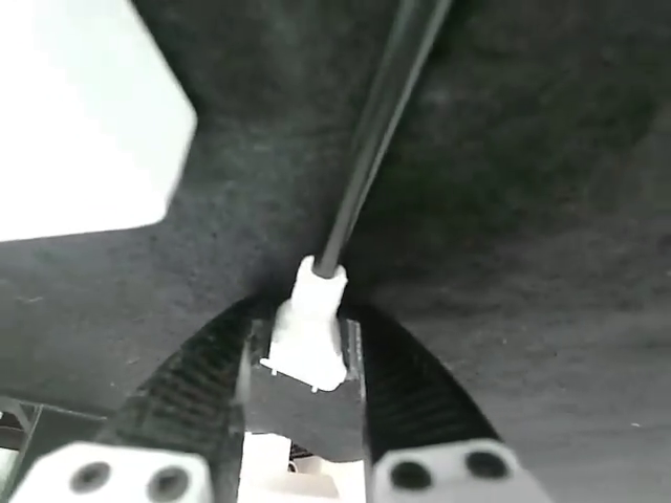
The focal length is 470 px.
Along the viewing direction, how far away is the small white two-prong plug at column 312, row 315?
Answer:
4.4 in.
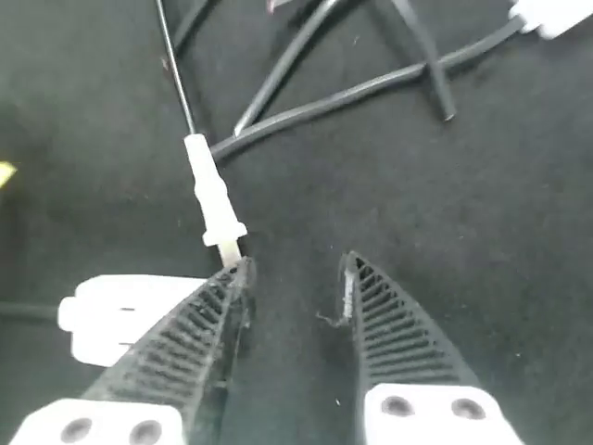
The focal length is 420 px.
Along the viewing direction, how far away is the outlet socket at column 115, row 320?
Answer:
6.2 in.
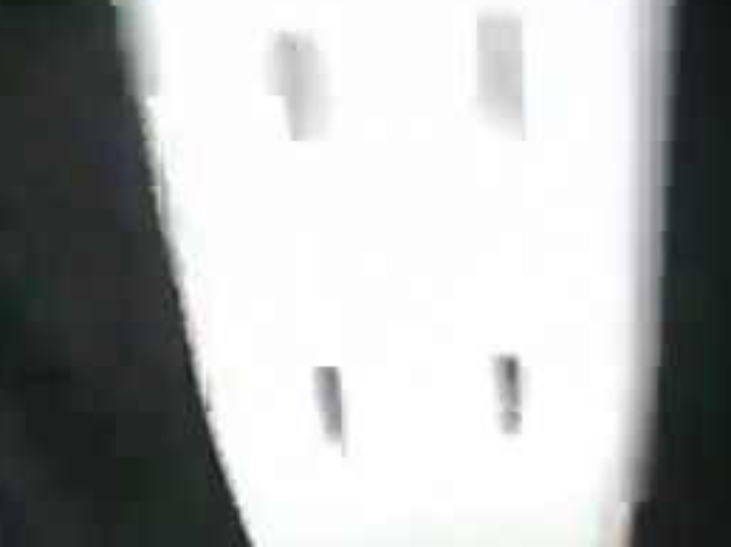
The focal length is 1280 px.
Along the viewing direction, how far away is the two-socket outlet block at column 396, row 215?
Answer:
3.4 in.
